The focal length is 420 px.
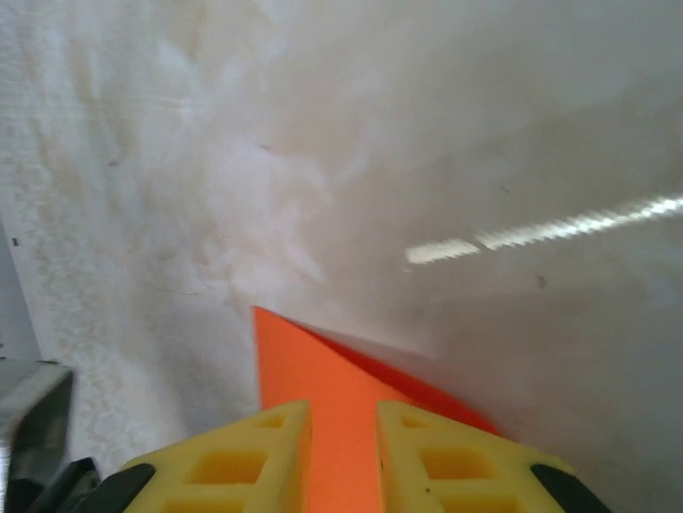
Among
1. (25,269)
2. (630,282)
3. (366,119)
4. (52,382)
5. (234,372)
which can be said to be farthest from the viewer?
(25,269)

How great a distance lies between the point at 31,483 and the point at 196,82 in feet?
0.449

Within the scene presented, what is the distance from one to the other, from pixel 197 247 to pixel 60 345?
37.6 cm

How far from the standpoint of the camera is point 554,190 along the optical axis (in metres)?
0.075

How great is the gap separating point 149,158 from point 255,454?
0.160 metres

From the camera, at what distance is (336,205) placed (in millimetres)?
114

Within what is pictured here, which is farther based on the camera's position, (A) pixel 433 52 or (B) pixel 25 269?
(B) pixel 25 269

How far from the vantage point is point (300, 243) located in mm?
127

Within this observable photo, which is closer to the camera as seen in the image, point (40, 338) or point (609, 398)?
point (609, 398)

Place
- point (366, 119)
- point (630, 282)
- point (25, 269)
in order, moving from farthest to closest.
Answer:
point (25, 269) → point (366, 119) → point (630, 282)

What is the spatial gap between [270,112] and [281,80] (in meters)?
0.010

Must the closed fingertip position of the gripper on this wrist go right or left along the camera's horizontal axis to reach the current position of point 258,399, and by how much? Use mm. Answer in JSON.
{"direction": "left", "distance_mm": 34}

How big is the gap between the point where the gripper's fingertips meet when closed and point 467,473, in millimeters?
30

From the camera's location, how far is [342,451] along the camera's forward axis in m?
0.133

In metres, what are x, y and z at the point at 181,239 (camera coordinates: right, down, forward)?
(-0.070, -0.009, 0.183)

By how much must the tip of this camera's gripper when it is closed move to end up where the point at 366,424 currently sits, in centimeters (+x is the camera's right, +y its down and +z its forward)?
(0.7, 1.3, 2.9)

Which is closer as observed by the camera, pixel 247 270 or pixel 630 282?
pixel 630 282

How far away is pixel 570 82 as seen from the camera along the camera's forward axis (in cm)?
7.0

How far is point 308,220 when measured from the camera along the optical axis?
123 millimetres

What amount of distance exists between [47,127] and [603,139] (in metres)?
0.350

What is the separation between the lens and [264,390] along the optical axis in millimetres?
161

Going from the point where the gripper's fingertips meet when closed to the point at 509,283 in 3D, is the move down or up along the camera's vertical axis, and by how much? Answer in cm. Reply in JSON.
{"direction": "up", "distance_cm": 3.1}

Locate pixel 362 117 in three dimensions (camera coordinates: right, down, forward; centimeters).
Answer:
(0.5, -3.5, 10.1)

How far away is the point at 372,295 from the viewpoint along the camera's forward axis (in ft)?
0.365

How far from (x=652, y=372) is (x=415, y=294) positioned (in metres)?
0.048

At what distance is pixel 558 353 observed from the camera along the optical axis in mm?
81

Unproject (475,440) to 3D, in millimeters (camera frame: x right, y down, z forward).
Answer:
(23, 30, 71)
